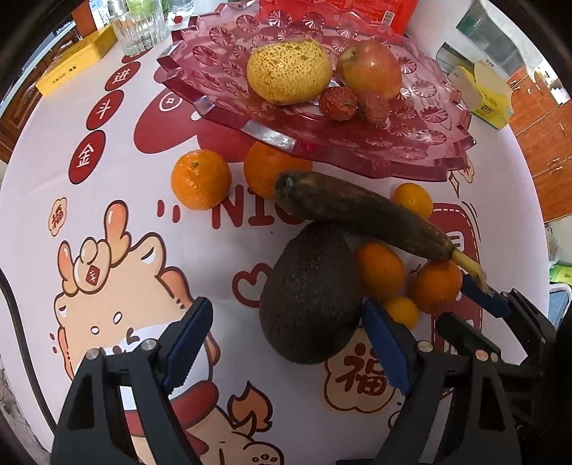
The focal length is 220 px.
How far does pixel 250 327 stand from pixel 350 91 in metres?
0.202

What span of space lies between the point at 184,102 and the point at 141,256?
0.486ft

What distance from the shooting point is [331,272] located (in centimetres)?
10.4

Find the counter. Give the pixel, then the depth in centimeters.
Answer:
[118,229], 13.7 centimeters

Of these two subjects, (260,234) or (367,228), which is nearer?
(367,228)

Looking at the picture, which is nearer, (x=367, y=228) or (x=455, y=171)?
(x=367, y=228)

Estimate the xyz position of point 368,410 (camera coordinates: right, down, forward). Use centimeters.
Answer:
(7.1, 14.2, 13.6)

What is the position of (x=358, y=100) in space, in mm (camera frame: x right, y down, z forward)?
(63, -122, 152)

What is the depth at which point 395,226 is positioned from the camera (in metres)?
0.127

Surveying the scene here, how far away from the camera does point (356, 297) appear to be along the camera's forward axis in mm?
107

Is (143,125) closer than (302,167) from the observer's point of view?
No

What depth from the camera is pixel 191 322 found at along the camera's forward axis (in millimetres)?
89

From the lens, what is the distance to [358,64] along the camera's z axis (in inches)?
5.52

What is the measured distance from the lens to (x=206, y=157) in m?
0.122

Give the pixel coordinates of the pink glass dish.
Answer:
[393,150]

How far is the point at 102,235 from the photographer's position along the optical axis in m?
0.134

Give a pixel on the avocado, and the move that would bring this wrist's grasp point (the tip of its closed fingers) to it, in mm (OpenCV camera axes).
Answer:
[311, 297], offset (13, -10, -32)

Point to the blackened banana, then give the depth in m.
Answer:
(361,215), 0.122 m

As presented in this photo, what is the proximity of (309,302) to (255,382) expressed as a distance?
8.6 centimetres

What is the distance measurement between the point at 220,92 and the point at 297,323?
0.497ft

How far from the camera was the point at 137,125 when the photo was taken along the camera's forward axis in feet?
0.506
